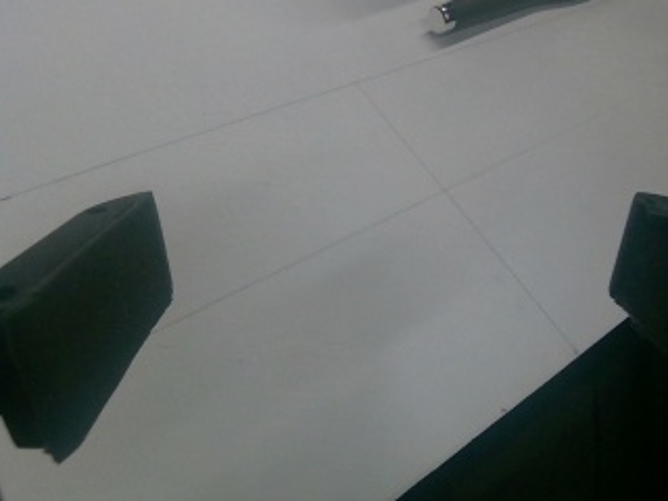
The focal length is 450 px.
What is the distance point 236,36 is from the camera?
291mm

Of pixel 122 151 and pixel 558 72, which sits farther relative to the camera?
pixel 558 72

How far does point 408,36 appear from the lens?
1.022ft

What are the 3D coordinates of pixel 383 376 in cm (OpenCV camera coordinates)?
(2.2, 5.5, 19.6)

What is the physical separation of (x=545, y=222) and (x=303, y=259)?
13.8 centimetres

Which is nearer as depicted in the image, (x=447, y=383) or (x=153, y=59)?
(x=447, y=383)

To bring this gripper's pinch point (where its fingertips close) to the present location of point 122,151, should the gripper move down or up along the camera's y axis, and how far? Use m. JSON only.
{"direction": "up", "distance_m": 0.046}

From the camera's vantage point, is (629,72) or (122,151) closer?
(122,151)

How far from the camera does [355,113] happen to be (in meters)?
0.271

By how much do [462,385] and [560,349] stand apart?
55 mm

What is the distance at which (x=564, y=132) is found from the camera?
28.3 cm

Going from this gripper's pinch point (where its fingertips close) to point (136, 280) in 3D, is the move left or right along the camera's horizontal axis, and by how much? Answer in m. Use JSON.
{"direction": "left", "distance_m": 0.044}

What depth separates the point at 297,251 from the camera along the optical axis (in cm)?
22.1

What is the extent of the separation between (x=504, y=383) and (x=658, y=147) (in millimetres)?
209

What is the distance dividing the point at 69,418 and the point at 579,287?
23.4 cm

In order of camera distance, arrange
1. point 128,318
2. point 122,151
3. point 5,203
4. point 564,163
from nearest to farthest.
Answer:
1. point 128,318
2. point 5,203
3. point 122,151
4. point 564,163

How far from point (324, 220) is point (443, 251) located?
6.3 cm

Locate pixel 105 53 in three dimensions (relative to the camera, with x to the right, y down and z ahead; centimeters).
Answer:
(-13.3, -11.5, 27.1)

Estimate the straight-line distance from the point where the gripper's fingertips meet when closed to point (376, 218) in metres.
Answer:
0.130

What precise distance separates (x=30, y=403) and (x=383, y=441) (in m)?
0.151

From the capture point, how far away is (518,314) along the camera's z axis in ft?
0.717

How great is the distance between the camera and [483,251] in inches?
9.19

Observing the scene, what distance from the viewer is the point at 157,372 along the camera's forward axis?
188mm

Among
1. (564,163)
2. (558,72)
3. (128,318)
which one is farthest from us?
(558,72)

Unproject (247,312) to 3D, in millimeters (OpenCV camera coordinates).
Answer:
(-38, 27, 204)

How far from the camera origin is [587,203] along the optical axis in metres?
0.257

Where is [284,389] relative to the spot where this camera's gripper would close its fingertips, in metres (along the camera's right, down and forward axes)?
(-0.031, 0.062, 0.082)
